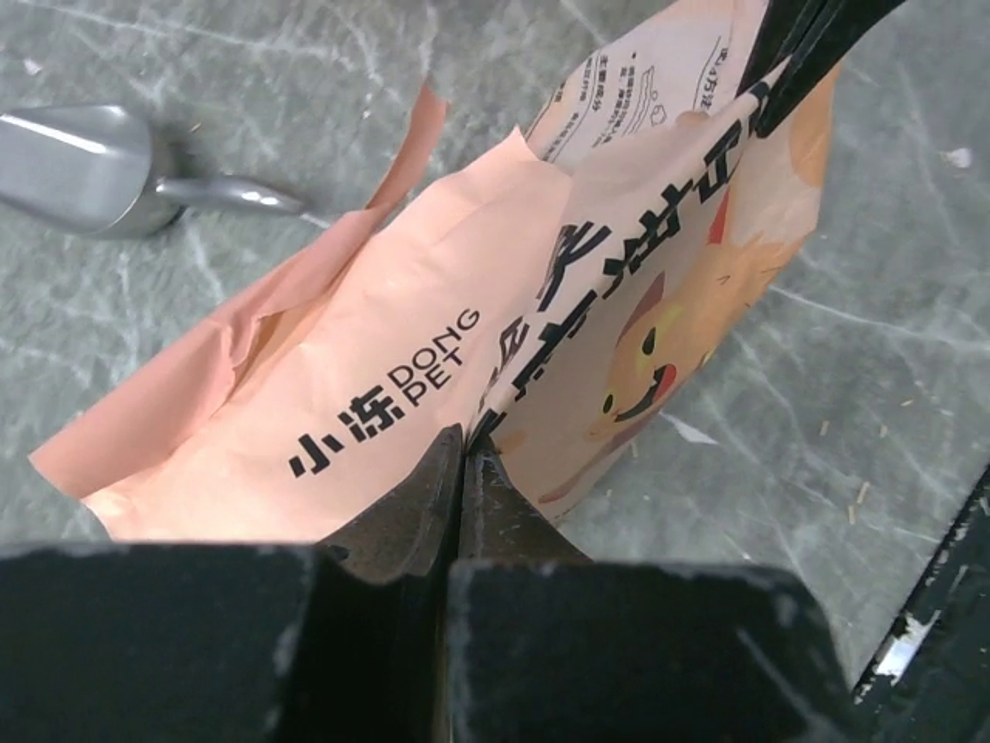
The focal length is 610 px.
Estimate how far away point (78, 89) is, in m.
0.41
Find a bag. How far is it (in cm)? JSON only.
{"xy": [466, 325], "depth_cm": 17.7}
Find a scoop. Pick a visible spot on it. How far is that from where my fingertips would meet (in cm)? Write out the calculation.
Where the fingertips would meet: pixel (468, 447), depth ≈ 14.9 cm
Scoop: pixel (85, 155), depth ≈ 38.3 cm
Forward = object depth - fingertip depth = 38.3 - 14.9 = 23.4 cm
Right of the fingertips ≈ -25.4 cm
Down from the fingertips ≈ -15.8 cm
Straight-line distance = √(forward² + right² + down²) = √(23.4² + (-25.4)² + (-15.8)²) = 38.0 cm
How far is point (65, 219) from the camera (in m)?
0.39
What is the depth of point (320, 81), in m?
0.36
